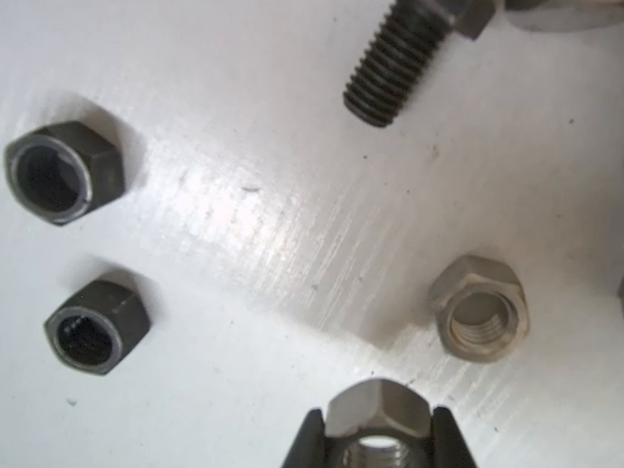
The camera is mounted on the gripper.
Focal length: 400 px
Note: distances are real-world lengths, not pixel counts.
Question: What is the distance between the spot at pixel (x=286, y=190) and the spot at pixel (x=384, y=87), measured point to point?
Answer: 3.8 centimetres

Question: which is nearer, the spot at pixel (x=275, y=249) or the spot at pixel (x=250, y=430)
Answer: the spot at pixel (x=275, y=249)

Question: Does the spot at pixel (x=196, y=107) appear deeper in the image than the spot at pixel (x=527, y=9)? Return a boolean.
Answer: true

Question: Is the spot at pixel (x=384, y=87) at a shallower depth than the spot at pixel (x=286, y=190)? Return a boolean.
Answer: true

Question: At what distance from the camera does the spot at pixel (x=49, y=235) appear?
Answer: 12.0 centimetres

